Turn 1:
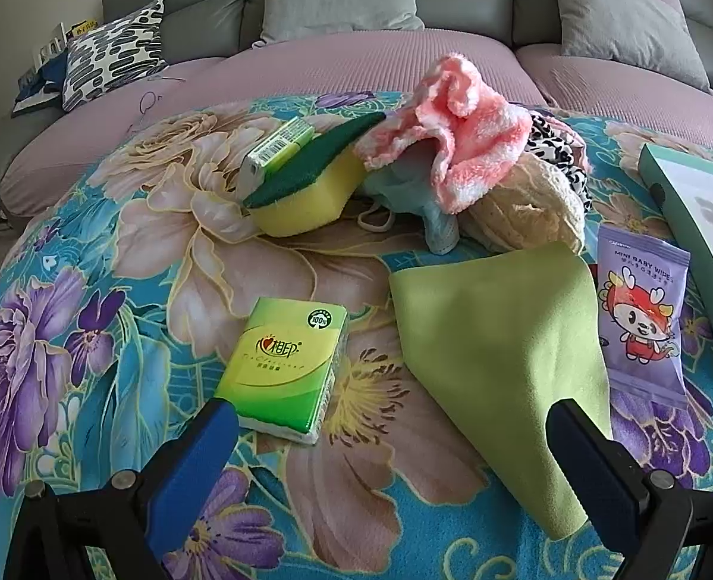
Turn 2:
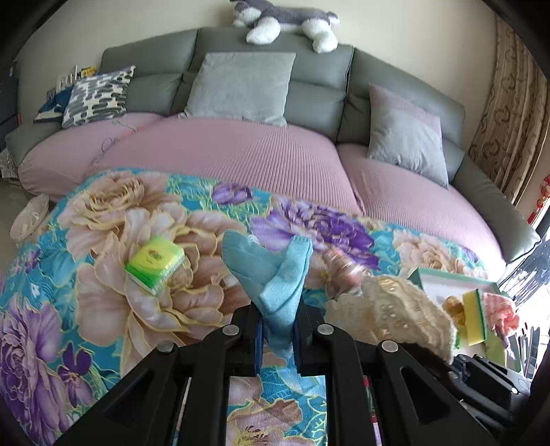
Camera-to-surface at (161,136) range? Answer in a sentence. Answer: From where the picture was taken, the surface at (161,136) is about 50.6 centimetres away.
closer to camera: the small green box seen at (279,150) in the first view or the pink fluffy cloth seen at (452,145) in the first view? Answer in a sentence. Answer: Looking at the small green box seen at (279,150) in the first view and the pink fluffy cloth seen at (452,145) in the first view, what sits nearer the lens is the pink fluffy cloth.
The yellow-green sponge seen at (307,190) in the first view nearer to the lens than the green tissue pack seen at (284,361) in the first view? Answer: No
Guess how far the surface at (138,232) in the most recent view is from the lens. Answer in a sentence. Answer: The range from the camera to the surface at (138,232) in the most recent view is 25.2 centimetres.
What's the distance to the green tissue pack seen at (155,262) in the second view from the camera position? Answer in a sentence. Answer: The green tissue pack seen at (155,262) in the second view sits 20.9 centimetres from the camera.
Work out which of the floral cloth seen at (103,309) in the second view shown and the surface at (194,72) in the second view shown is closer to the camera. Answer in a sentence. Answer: Looking at the floral cloth seen at (103,309) in the second view shown and the surface at (194,72) in the second view shown, what sits nearer the lens is the floral cloth seen at (103,309) in the second view shown.
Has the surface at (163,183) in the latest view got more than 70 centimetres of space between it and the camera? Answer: No
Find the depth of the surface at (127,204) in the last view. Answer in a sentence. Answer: From the lens, the surface at (127,204) in the last view is about 28.4 centimetres away.
